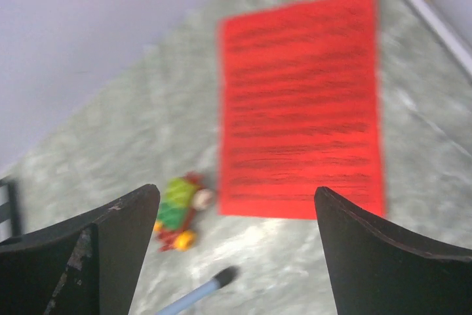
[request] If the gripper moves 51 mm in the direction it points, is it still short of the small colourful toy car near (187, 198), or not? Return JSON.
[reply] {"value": true}
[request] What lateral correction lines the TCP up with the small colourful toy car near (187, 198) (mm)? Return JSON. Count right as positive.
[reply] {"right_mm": -71}
